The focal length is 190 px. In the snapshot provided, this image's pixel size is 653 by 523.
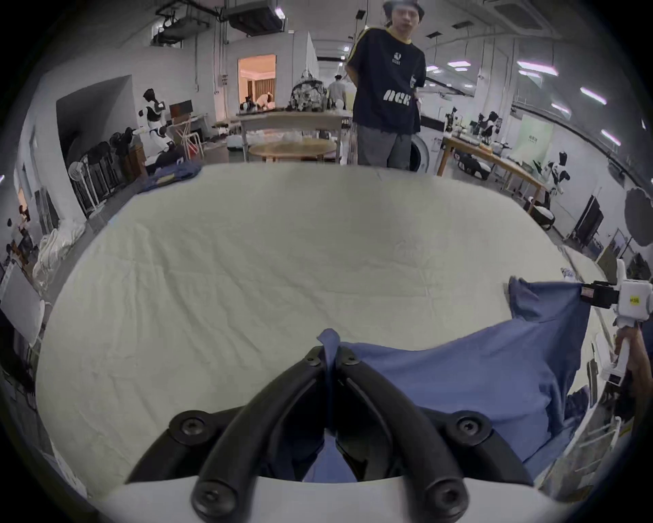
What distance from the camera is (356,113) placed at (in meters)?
0.843

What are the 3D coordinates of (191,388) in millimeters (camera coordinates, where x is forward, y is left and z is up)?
(179, 179, -167)

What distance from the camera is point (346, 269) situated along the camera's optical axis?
34.6 cm

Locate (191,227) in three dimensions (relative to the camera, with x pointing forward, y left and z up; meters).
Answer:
(0.389, 0.325, 0.084)

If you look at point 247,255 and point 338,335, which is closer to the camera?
point 338,335

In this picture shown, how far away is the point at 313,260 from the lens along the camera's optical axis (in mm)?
352

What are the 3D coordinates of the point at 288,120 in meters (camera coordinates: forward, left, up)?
(1.034, 0.253, 0.932)

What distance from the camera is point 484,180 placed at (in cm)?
306.5

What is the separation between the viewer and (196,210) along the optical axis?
44.0 centimetres

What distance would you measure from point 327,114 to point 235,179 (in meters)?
0.866

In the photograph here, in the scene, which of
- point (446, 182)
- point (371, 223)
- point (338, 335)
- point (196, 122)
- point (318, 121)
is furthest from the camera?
point (196, 122)

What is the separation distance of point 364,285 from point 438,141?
1.331 metres

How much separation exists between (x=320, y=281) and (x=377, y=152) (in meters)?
0.900

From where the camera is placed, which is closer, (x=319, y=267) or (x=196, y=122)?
(x=319, y=267)

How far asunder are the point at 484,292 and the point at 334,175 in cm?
57.6

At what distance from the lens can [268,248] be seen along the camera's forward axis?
36.2 centimetres

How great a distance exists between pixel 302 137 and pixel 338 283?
68.64 inches

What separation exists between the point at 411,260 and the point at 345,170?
19.03 inches

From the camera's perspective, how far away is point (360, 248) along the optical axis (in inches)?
15.24

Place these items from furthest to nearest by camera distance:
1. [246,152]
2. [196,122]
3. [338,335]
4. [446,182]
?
[196,122]
[246,152]
[446,182]
[338,335]

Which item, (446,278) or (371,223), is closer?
(446,278)

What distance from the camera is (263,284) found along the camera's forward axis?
1.004 ft

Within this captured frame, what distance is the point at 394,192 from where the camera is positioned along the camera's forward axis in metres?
0.588
